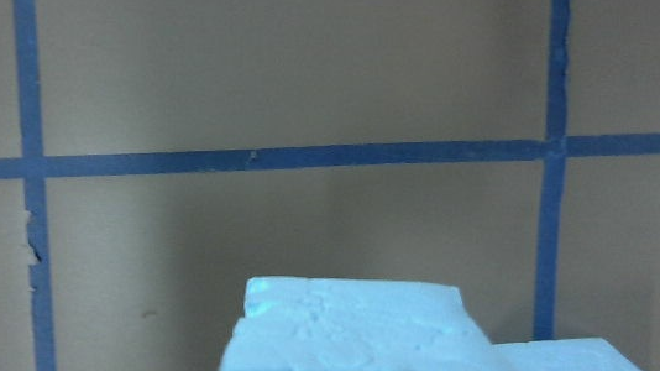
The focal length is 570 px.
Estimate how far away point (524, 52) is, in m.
0.26
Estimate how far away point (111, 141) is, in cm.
26.2
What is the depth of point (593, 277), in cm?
27.4
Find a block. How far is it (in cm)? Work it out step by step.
Location: (338, 365)
Edge pixels: (221, 364), (508, 364)
Size in the image = 508 - 221 = 287 px
Physical size ~ 5.6 cm
Distance = focal length * physical size / size in the image = 570 * 5.6 / 287 = 11.1 cm
